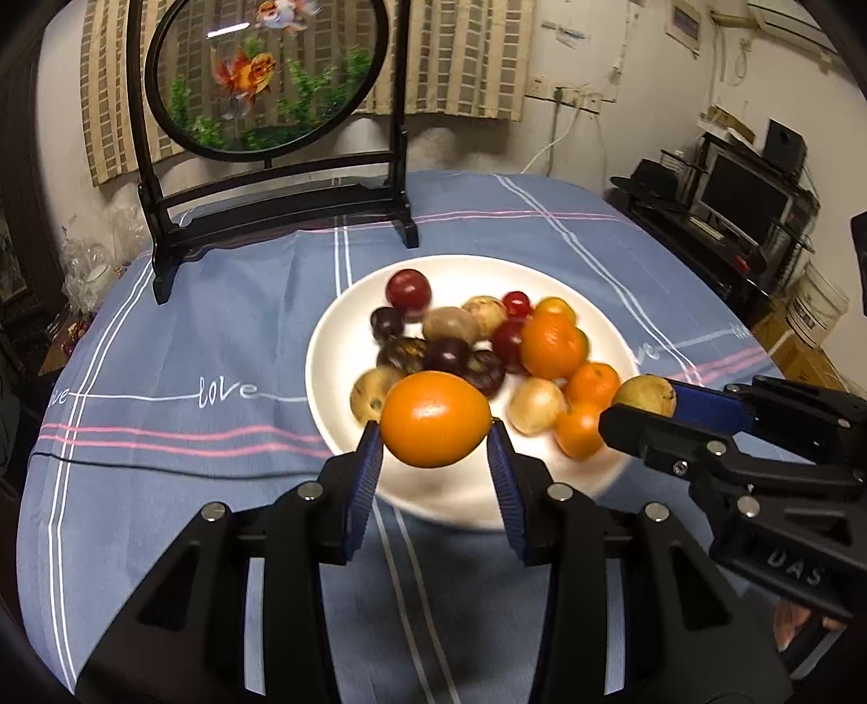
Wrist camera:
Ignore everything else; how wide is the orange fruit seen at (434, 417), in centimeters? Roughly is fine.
4
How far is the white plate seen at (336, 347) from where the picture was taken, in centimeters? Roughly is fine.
25
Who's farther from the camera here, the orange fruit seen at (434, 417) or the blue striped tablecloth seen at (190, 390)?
blue striped tablecloth
